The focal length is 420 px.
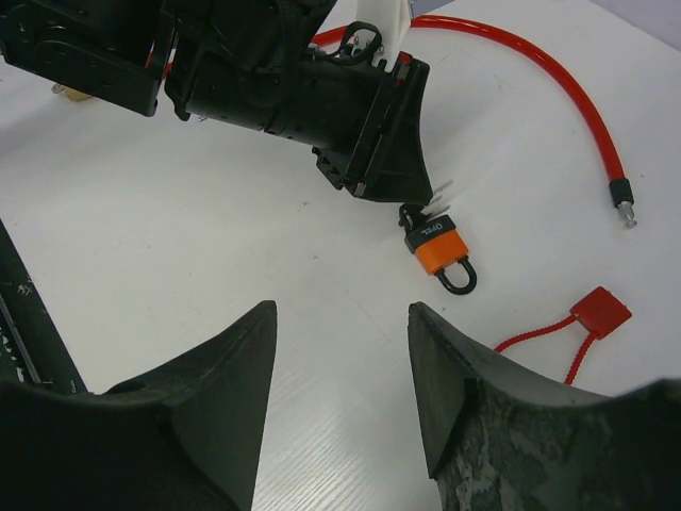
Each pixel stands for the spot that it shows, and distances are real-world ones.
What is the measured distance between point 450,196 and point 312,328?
0.616ft

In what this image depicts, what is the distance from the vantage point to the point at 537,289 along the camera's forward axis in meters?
0.371

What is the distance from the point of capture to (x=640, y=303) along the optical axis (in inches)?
14.10

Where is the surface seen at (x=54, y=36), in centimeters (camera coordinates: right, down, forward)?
(-13.6, -10.5, 19.3)

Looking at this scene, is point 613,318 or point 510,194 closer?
point 613,318

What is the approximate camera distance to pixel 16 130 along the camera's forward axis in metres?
0.504

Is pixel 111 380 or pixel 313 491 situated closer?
pixel 313 491

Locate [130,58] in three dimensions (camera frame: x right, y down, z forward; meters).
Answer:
(-0.108, -0.102, 0.207)

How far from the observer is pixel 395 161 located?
31.0 cm

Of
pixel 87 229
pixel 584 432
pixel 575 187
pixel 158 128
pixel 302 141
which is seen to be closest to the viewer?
pixel 584 432

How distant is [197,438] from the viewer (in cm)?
7.0

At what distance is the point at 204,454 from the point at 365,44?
274 millimetres

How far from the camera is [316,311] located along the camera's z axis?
1.253 feet

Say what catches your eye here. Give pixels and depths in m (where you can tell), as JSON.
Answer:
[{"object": "square red block", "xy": [596, 315], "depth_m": 0.341}, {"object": "orange padlock", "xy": [439, 247], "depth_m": 0.372}, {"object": "thick red cable", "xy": [541, 58]}]

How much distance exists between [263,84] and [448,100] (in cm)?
29.2

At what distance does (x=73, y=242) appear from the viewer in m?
0.435

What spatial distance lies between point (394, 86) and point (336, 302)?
194 mm

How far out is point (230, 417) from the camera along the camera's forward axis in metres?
0.089
